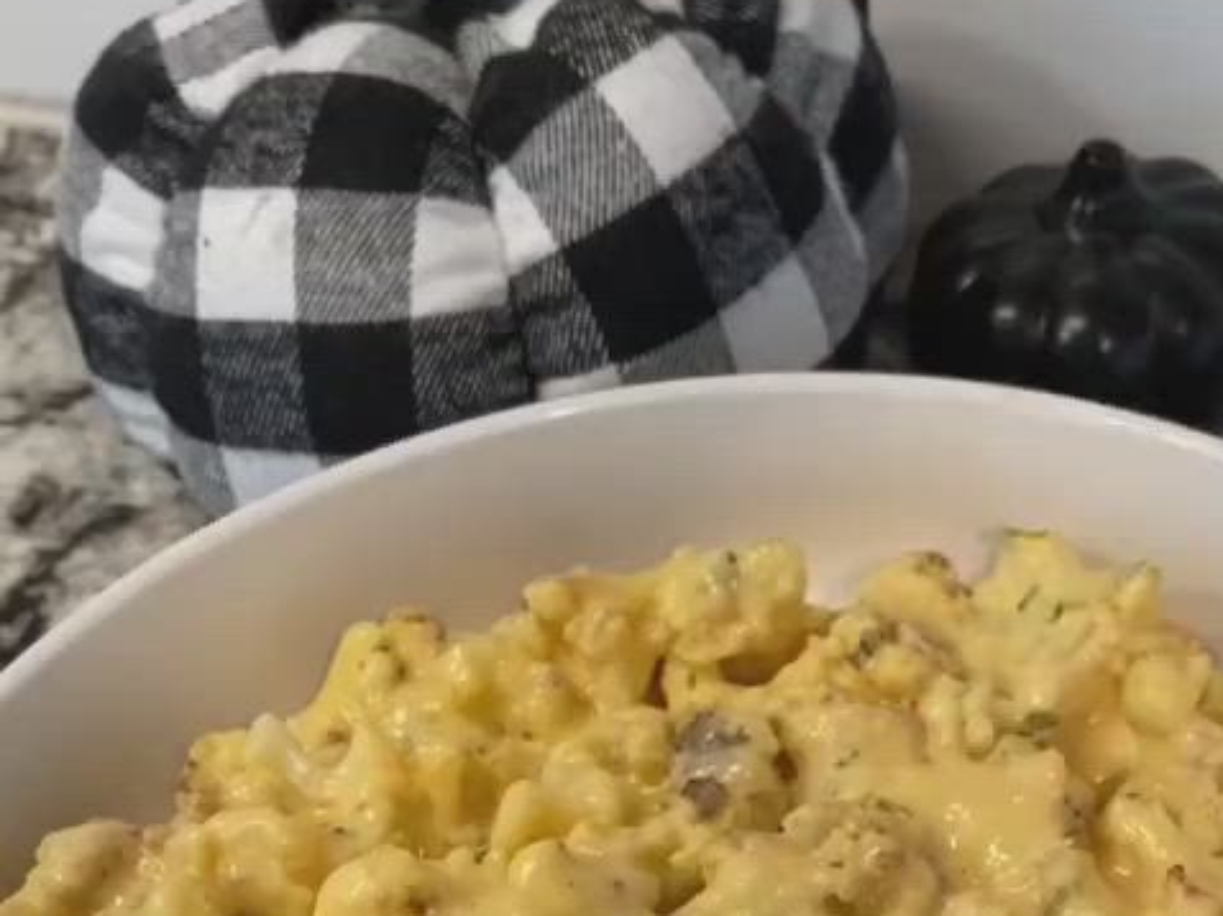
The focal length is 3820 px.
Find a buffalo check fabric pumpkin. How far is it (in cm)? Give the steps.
Location: (469, 180)
Edge pixels: (70, 259), (886, 93)
Span in the image = √((886 − 70)² + (259 − 93)²) = 833 px
Actual span ≈ 16.5 cm
Depth = focal length × actual span / span in the image = 3820 × 16.5 / 833 = 75.7 cm
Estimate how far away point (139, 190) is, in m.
0.775
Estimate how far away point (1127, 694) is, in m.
0.691
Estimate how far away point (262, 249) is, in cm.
74.2
